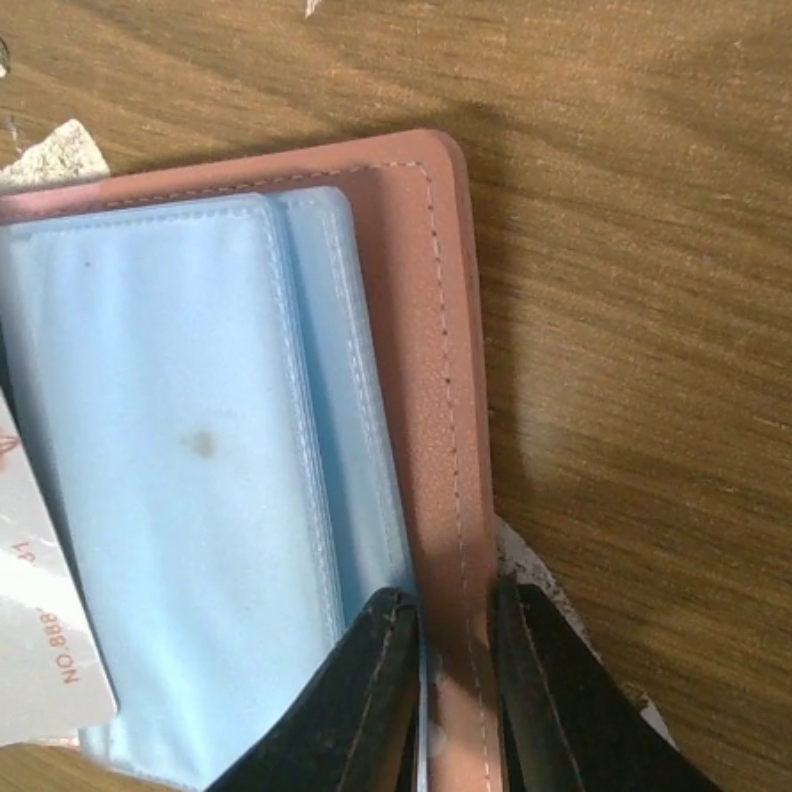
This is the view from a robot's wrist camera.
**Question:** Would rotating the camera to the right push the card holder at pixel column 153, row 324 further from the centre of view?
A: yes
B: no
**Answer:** A

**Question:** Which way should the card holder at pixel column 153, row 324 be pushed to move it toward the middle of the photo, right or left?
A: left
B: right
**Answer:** B

